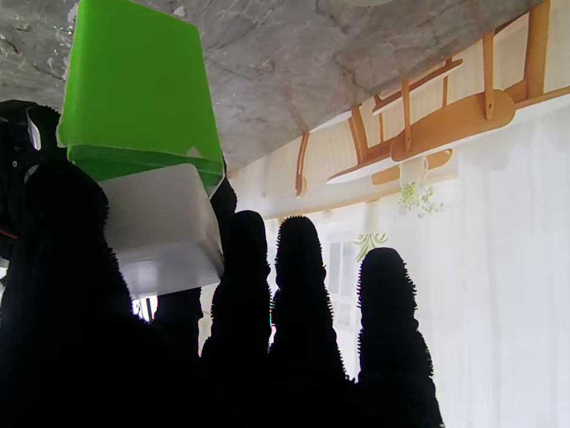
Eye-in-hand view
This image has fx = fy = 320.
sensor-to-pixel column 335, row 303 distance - 607 mm
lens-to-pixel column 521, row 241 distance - 369 mm
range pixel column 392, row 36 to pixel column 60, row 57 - 362 mm
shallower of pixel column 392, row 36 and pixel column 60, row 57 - Pixel column 60, row 57
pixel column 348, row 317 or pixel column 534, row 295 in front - Pixel column 534, row 295
